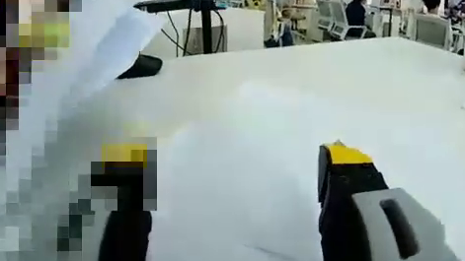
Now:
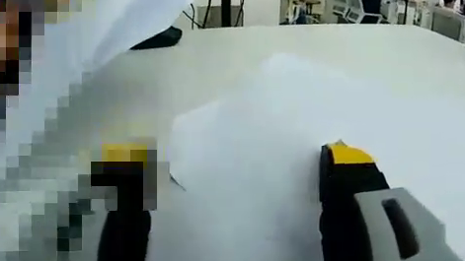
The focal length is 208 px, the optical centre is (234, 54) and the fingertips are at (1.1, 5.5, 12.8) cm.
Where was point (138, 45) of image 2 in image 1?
[122, 75]
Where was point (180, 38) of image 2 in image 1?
[160, 68]
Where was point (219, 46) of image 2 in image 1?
[199, 74]
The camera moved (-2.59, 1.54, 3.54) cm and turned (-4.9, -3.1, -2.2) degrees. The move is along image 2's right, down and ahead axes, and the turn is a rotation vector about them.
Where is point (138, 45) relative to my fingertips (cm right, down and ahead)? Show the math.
In image 1: (122, 75)
Lens distortion: too large to triangulate
Estimated depth ≈ 30.4 cm
Right of the camera ≈ -15.2 cm
Down from the camera ≈ -1.3 cm
Offset = (right, down, depth) − fingertips = (-15.2, -1.3, 30.4) − (1.1, 5.5, 12.8) = (-16.3, -6.8, 17.6) cm
Would the fingertips close on that exact spot? no
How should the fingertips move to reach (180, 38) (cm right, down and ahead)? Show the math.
In image 1: (160, 68)
Lens distortion: small
Corrected for the turn = (160, 68) rotated by (4.9, 3.1, 2.2) degrees = (172, 48)
Shift in y = 48 − 38 = 10 px
Pixels from centre = 48 − 54 = -6 px
Depth = (focal length × move down − pixels from centre × move ahead) ÷ shift = (208 × 1.54 − (-6) × 3.54) ÷ 10 = (320.32 − (-21.24)) ÷ 10 = 341.56 ÷ 10 = 34.2 cm
Right of the camera ≈ -9.2 cm
Down from the camera ≈ -2.6 cm
Offset = (right, down, depth) − fingertips = (-9.2, -2.6, 34.2) − (1.1, 5.5, 12.8) = (-10.3, -8.1, 21.4) cm
Would the fingertips close on that exact spot? no
